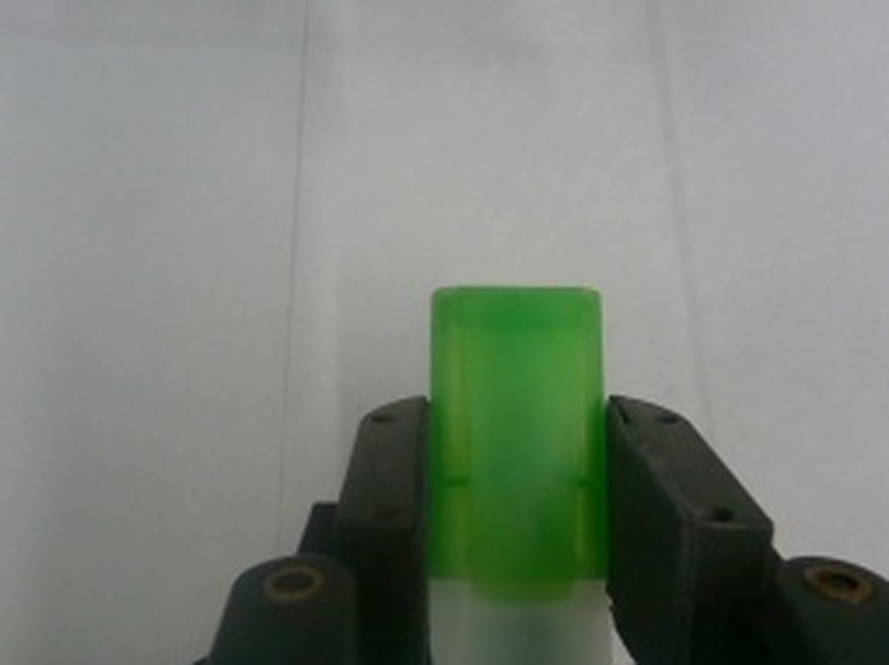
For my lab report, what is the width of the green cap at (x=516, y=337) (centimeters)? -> 2.1
